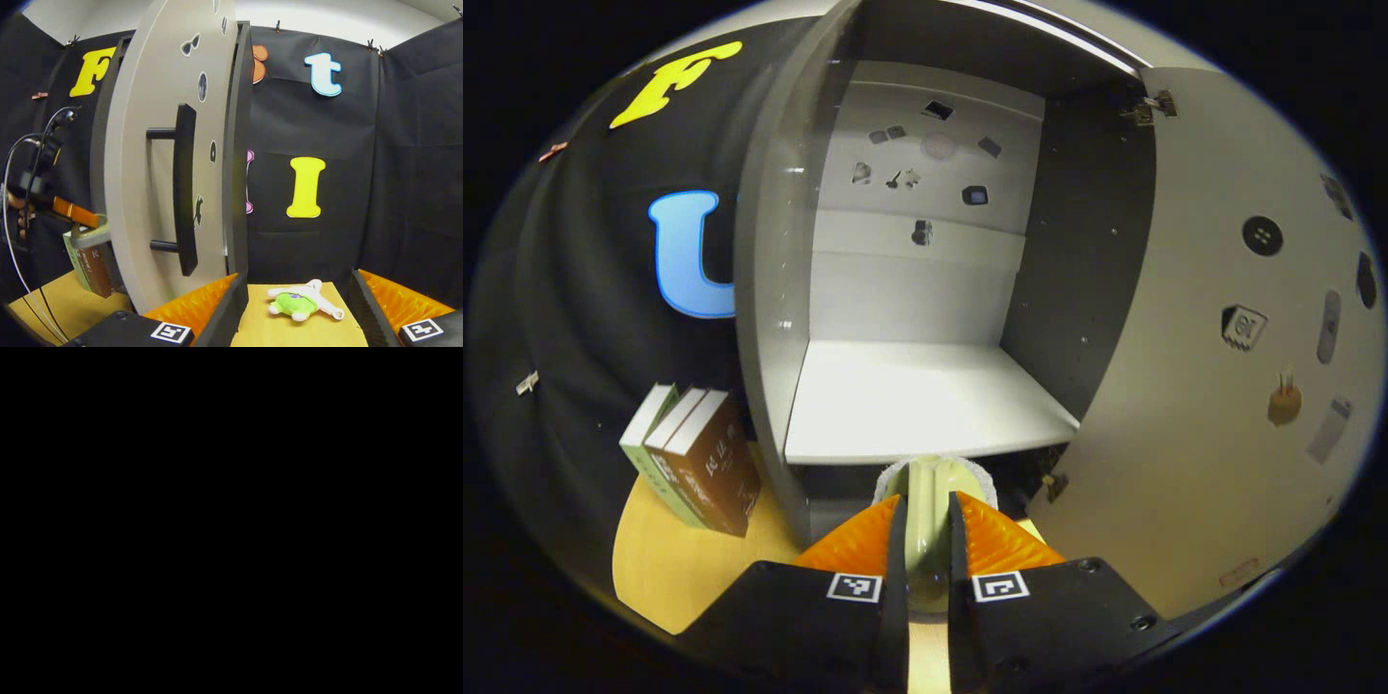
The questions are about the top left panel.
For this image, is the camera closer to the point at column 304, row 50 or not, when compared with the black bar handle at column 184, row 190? No
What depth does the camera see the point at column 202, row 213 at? Maybe 31.9 centimeters.
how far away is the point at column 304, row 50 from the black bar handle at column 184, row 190 Somewhere around 101.5 centimeters.
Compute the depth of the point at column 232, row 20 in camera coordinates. Close to 37.3 centimeters.
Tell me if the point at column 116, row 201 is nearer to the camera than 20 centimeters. Yes
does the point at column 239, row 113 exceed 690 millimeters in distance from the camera No
